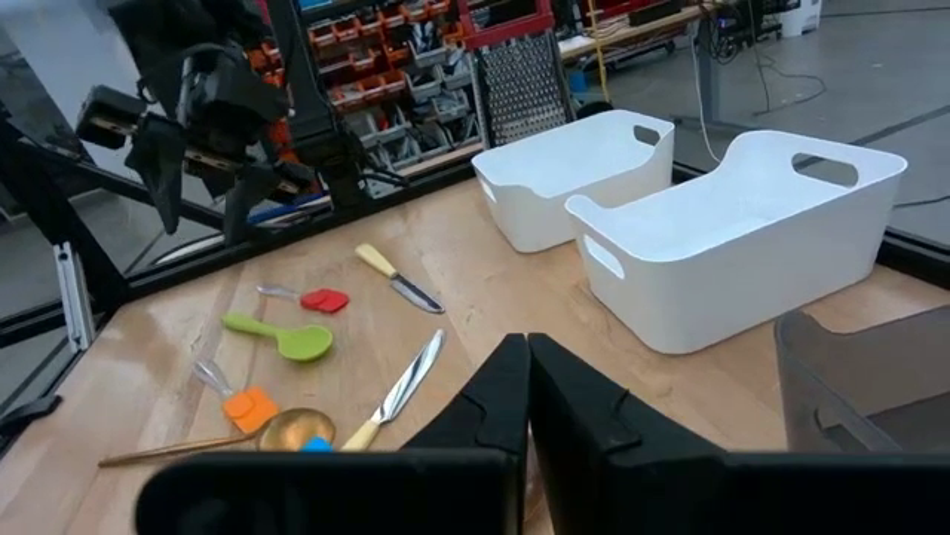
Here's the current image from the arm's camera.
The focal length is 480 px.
Taken left-right from the claw, the gold spoon is located 14.3 centimetres to the left.
The lateral correction needed for the green spatula is to the left.
Along the camera's viewing axis, the green spatula is 44.5 centimetres out.
The axial distance from the jaws to the gold spoon is 19.7 centimetres.
In the gripper frame, the vertical correction needed to align with the gold spoon is 17.6 centimetres down.
